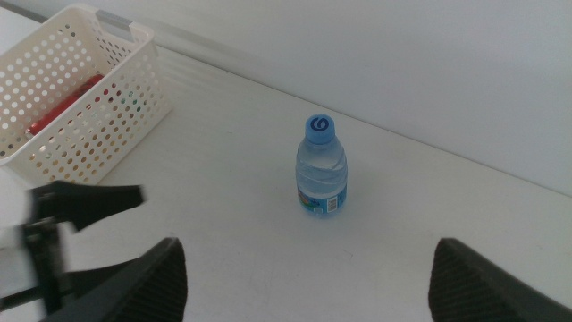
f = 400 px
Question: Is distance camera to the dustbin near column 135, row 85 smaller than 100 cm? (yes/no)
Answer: yes

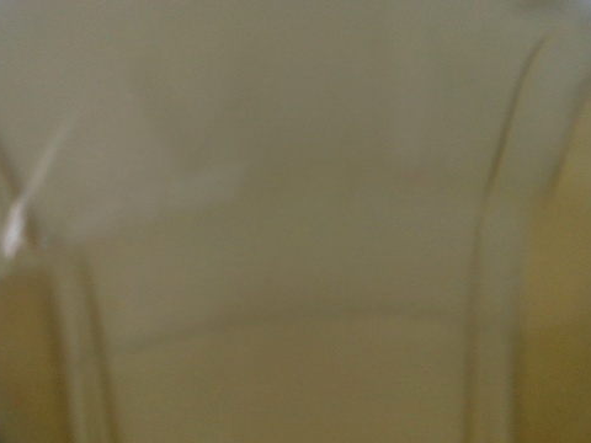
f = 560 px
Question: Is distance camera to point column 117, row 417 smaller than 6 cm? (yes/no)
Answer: no

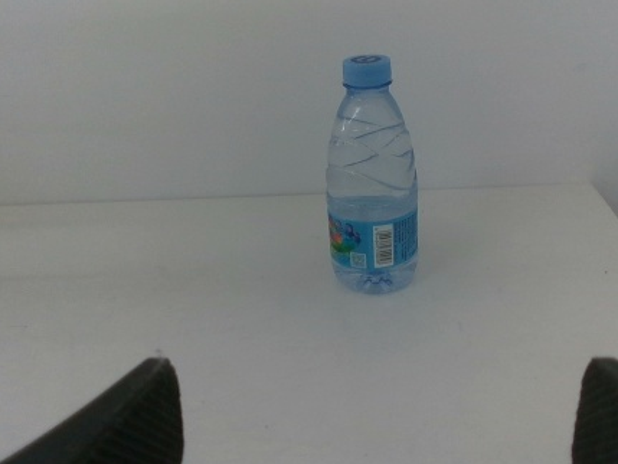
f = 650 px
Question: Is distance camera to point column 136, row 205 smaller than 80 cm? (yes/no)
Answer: yes

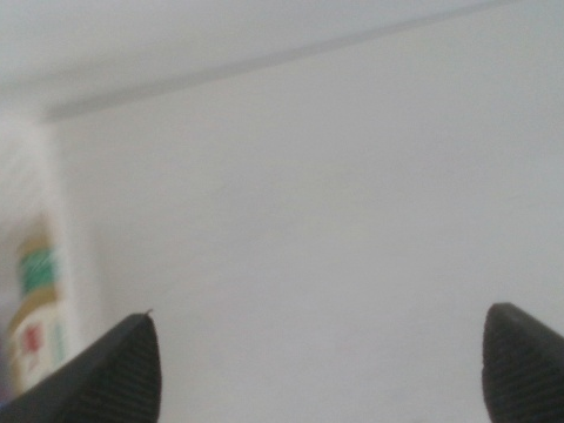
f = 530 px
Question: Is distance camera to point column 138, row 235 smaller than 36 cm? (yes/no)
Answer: no

